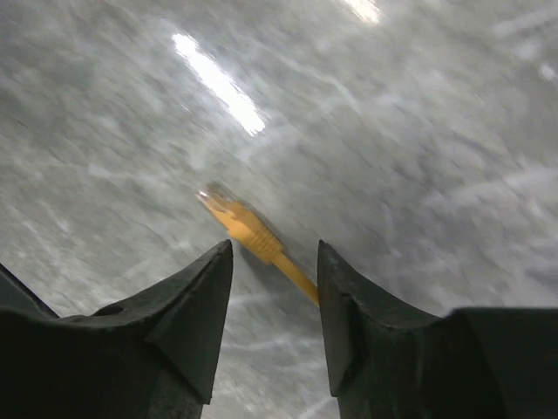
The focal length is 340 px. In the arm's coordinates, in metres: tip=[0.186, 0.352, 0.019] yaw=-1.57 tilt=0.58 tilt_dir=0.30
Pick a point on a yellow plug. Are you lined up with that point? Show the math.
Yellow plug: at (245, 227)
Going straight down, the gripper lands at: (273, 249)
Gap right in the picture ≈ -0.011 m
Gap up in the picture ≈ 0.011 m
Picture right, in the arm's axes = (cos(yaw), sin(yaw)) = (cos(-1.57), sin(-1.57)) = (0.001, -1.000)
Picture up, in the arm's axes = (-sin(yaw), cos(yaw)) = (1.000, 0.001)
Move = gap right × picture right + gap up × picture up = -0.011 × (0.001, -1.000) + 0.011 × (1.000, 0.001) = (0.011, 0.011) m
Goal = tip + move = (0.186, 0.352) + (0.011, 0.011) = (0.197, 0.363) m
Length of the move = √(0.011² + 0.011²) = 0.016 m
Lined up (within 0.02 m)? 0.016 < 0.02, so yes
